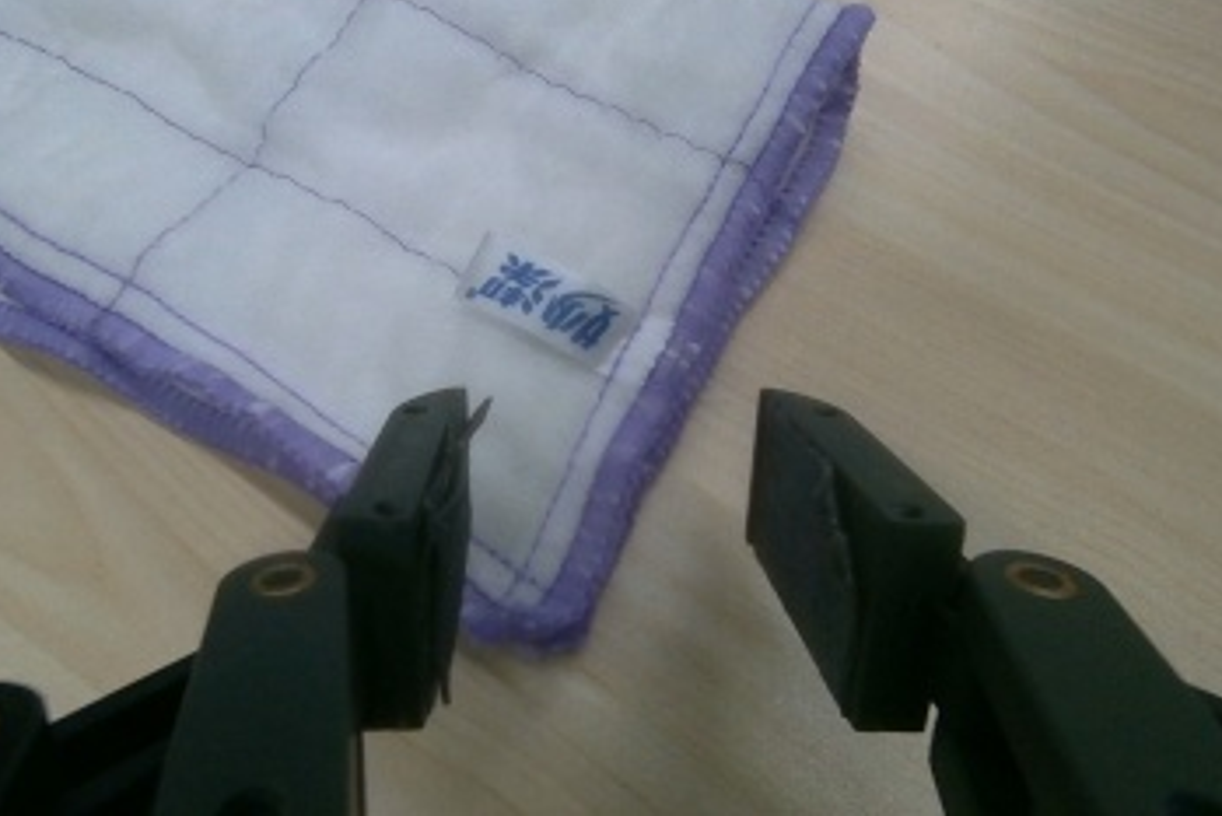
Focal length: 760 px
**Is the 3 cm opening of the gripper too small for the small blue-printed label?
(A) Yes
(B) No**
B

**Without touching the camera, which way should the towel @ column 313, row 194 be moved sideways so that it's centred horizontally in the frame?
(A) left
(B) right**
B

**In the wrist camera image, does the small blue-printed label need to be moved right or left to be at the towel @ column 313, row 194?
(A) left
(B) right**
A

